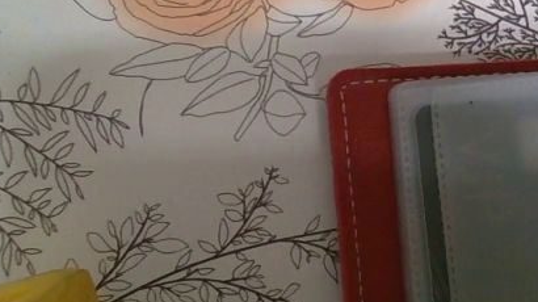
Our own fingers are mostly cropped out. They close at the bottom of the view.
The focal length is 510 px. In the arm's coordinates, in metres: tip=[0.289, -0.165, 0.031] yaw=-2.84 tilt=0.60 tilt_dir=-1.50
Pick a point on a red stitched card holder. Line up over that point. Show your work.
Red stitched card holder: at (357, 93)
Going straight down, the gripper lands at: (339, 274)
Offset right in the picture: about 0.004 m
Offset up in the picture: about 0.037 m
Picture right, in the arm's axes = (cos(yaw), sin(yaw)) = (cos(-2.84), sin(-2.84)) = (-0.955, -0.297)
Picture up, in the arm's axes = (-sin(yaw), cos(yaw)) = (0.297, -0.955)
Move = offset right * picture right + offset up * picture up = 0.004 * (-0.955, -0.297) + 0.037 * (0.297, -0.955) = (0.007, -0.037) m
Goal = tip + move = (0.289, -0.165) + (0.007, -0.037) = (0.296, -0.202) m
Distance to move = sqrt(0.007^2 + (-0.037)^2) = 0.038 m
Lined up already (within 0.02 m)? 0.038 >= 0.02, so no
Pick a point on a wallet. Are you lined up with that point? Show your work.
Wallet: at (495, 183)
Going straight down, the gripper lands at: (339, 274)
Offset right in the picture: about 0.033 m
Offset up in the picture: about 0.018 m
Picture right, in the arm's axes = (cos(yaw), sin(yaw)) = (cos(-2.84), sin(-2.84)) = (-0.955, -0.297)
Picture up, in the arm's axes = (-sin(yaw), cos(yaw)) = (0.297, -0.955)
Move = offset right * picture right + offset up * picture up = 0.033 * (-0.955, -0.297) + 0.018 * (0.297, -0.955) = (-0.026, -0.027) m
Goal = tip + move = (0.289, -0.165) + (-0.026, -0.027) = (0.263, -0.192) m
Distance to move = sqrt((-0.026)^2 + (-0.027)^2) = 0.037 m
Lined up (within 0.02 m)? 0.037 >= 0.02, so no
